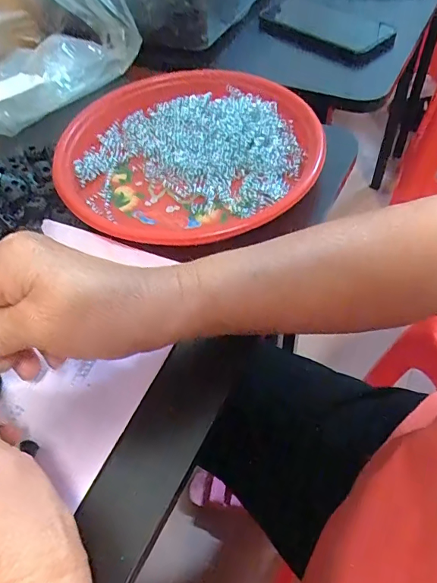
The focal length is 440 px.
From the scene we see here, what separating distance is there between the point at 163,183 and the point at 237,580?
32.25 inches

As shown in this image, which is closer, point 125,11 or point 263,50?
point 125,11

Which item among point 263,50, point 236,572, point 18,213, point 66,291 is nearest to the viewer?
point 66,291

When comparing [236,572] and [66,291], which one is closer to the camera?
[66,291]

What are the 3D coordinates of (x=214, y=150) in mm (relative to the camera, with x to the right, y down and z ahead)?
(-4, -128, 400)

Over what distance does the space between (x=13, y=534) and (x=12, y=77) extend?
0.458 metres

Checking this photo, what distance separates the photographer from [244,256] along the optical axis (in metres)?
0.263

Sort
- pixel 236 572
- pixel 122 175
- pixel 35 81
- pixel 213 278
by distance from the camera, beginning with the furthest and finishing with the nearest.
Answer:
pixel 236 572 > pixel 35 81 > pixel 122 175 > pixel 213 278

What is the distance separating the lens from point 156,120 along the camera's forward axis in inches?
17.62

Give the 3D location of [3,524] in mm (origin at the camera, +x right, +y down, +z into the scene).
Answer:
(-84, 91, 173)

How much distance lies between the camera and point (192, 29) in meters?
0.532

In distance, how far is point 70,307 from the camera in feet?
0.679

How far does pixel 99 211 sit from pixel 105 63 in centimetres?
24.7

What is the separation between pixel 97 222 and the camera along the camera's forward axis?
0.347 meters

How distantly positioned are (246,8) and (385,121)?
3.736 ft

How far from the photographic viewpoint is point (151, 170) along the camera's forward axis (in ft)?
1.340

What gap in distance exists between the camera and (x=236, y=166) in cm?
39.5

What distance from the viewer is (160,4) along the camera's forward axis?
0.529 meters

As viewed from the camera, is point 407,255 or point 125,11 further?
point 125,11

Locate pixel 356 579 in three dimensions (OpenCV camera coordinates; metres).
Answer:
(0.075, 0.156, 0.239)

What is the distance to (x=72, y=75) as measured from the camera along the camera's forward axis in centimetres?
49.2

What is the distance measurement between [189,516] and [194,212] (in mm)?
751

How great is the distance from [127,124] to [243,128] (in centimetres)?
12.6
